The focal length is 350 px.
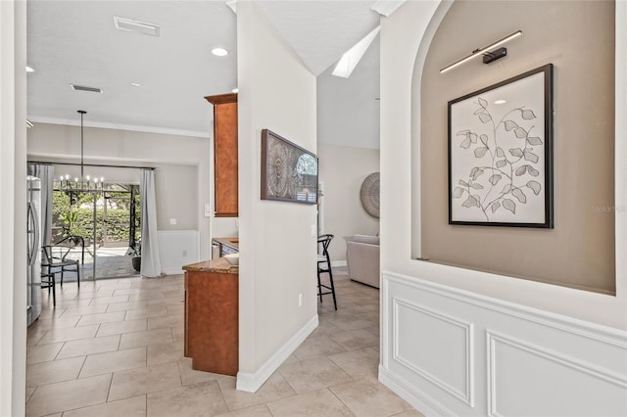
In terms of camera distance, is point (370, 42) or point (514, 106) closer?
point (514, 106)

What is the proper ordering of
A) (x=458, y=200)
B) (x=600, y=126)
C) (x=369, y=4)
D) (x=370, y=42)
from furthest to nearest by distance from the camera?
(x=370, y=42) → (x=369, y=4) → (x=458, y=200) → (x=600, y=126)

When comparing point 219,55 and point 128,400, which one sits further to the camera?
point 219,55

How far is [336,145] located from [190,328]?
235 inches

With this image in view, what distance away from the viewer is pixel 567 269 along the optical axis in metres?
1.55

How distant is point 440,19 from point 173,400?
9.85ft

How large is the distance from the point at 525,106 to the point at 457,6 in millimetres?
814

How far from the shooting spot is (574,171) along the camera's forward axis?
153cm

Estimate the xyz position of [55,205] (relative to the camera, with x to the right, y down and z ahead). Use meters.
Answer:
(-4.63, -0.06, 6.28)

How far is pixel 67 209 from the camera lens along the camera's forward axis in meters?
6.38

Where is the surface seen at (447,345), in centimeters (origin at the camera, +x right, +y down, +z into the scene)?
(78, 79, 203)

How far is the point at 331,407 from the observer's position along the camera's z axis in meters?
2.24

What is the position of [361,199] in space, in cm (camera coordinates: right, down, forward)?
(115, -22, 830)

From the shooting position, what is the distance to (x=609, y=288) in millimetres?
1398

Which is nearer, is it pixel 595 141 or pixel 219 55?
pixel 595 141

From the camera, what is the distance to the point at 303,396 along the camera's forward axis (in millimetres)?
2371

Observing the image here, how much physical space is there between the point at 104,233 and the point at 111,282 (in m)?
1.08

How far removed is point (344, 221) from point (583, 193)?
663cm

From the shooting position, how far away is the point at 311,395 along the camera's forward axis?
238 centimetres

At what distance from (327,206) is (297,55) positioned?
4859mm

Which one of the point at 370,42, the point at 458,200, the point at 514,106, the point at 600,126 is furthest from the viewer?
the point at 370,42

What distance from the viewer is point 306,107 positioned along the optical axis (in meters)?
3.61

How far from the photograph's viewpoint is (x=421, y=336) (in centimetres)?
221
